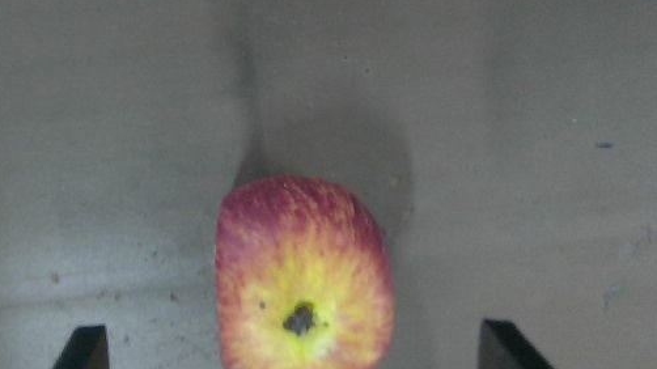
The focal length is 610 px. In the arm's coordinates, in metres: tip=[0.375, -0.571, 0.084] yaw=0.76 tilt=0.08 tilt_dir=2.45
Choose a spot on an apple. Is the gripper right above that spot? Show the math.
Apple: pixel (304, 285)
Going straight down, the gripper lands at: (285, 311)
Offset right in the picture ≈ 0.006 m
Offset up in the picture ≈ 0.008 m
Picture right, in the arm's axes = (cos(yaw), sin(yaw)) = (cos(0.76), sin(0.76)) = (0.725, 0.689)
Picture up, in the arm's axes = (-sin(yaw), cos(yaw)) = (-0.689, 0.725)
Move = offset right · picture right + offset up · picture up = 0.006 · (0.725, 0.689) + 0.008 · (-0.689, 0.725) = (-0.001, 0.010) m
Goal = tip + move = (0.375, -0.571) + (-0.001, 0.010) = (0.374, -0.561) m
Length of the move = √((-0.001)² + 0.010²) = 0.010 m
Lined up (within 0.02 m)? 0.010 < 0.02, so yes
